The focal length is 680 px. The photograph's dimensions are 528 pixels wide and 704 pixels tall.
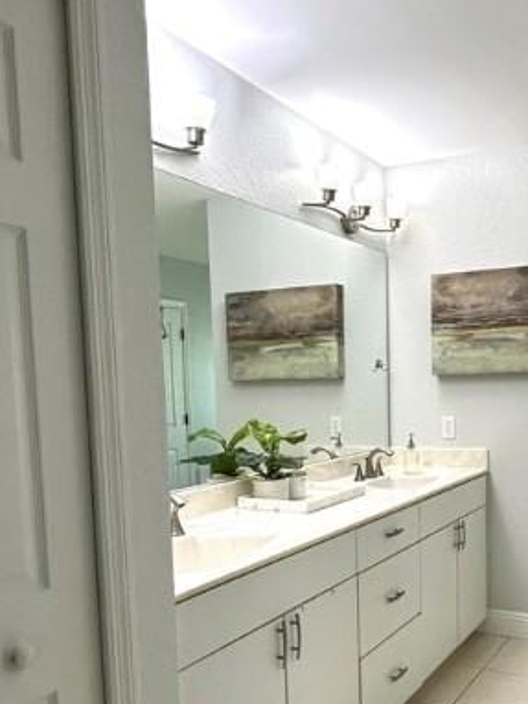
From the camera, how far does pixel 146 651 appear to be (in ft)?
4.21

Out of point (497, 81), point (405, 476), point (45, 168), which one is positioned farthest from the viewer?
point (405, 476)

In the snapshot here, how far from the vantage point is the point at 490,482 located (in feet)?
10.8

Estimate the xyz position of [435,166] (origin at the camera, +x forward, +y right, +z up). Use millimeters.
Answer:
(3588, 892, 932)

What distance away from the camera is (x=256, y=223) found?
282 centimetres

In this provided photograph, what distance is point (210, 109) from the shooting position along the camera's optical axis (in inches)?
94.6

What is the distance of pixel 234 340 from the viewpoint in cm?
269

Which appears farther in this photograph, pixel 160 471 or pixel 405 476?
pixel 405 476

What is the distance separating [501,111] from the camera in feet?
9.60

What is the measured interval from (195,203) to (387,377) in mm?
1542

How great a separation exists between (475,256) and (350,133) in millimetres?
840

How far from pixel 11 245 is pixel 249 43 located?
1569 mm

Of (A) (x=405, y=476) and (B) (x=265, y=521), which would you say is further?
(A) (x=405, y=476)

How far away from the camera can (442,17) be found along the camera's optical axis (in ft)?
7.31

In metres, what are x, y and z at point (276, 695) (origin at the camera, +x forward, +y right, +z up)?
(1.72, 0.03, -0.92)

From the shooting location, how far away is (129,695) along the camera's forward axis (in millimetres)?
1236

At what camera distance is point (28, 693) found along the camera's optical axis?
1114 mm

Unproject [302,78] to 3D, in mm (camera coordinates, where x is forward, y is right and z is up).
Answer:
(2722, 165, 988)

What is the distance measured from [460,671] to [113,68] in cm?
268

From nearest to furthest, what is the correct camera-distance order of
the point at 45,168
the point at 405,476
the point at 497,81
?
the point at 45,168 < the point at 497,81 < the point at 405,476

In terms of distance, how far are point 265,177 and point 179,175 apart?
521mm

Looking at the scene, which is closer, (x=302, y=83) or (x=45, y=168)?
(x=45, y=168)

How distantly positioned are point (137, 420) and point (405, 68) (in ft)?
6.11
